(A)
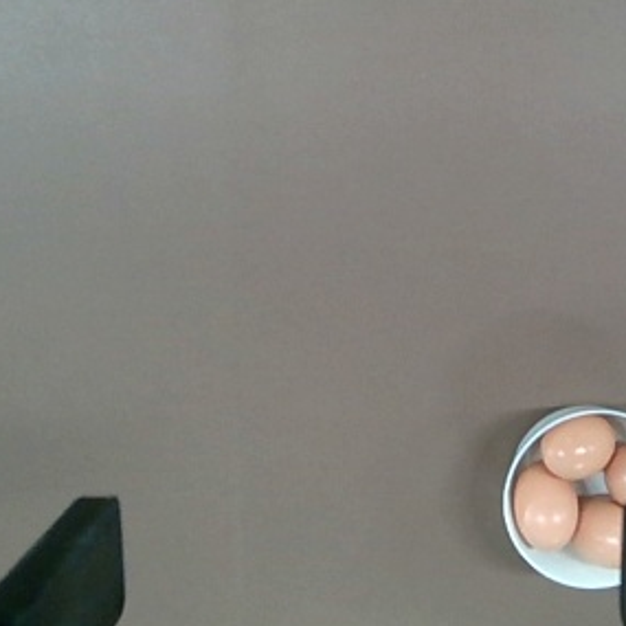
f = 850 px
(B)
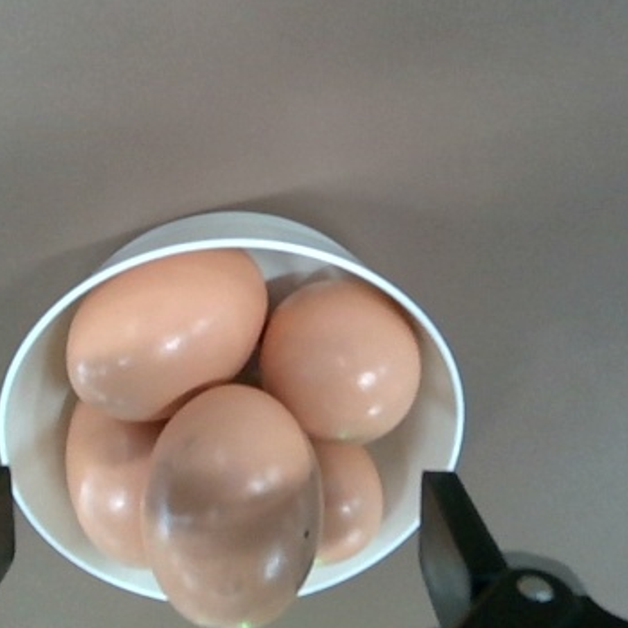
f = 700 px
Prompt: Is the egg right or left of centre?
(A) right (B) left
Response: (B) left

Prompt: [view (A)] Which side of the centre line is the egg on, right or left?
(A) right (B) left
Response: (A) right

